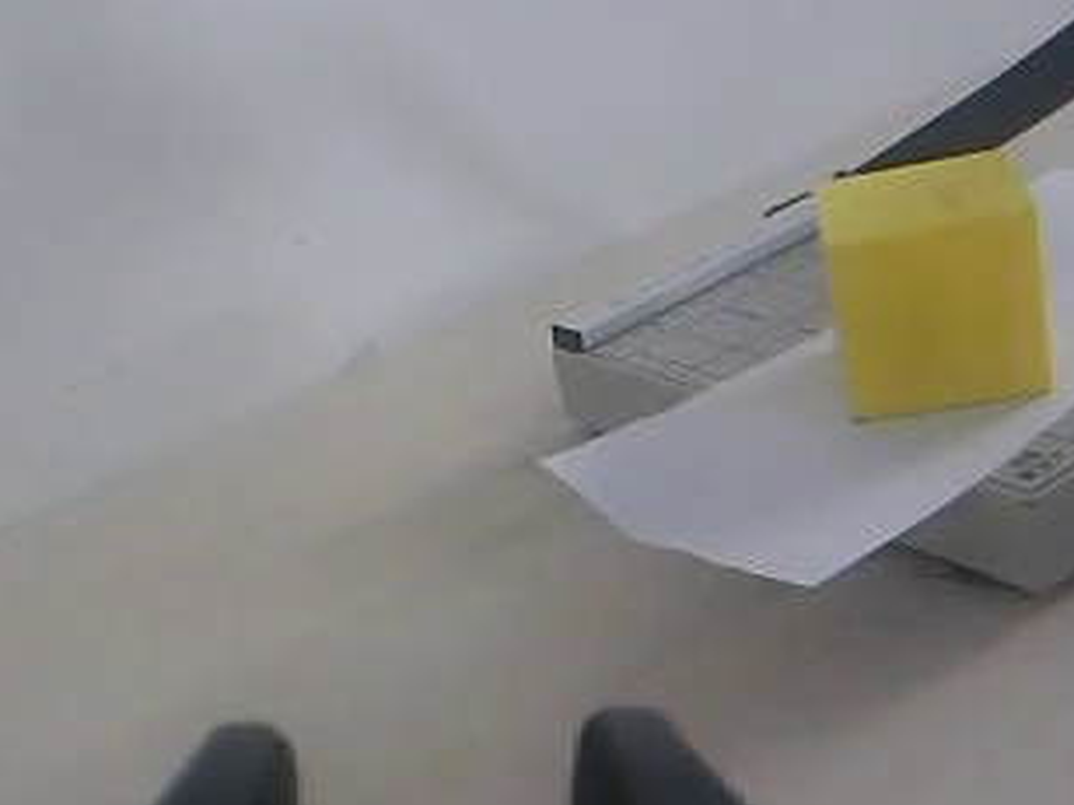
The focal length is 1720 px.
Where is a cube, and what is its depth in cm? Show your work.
Pixel: (932, 281)
Opposite edges: (919, 166), (963, 407)
Size in pixels = √((963 − 919)² + (407 − 166)²) = 245 px
Real size ≈ 7.8 cm
Distance = focal length × real size ÷ size in pixels = 1720 × 7.8 ÷ 245 = 54.8 cm
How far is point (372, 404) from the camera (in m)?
0.752
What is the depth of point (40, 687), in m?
0.603
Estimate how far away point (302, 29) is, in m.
0.729
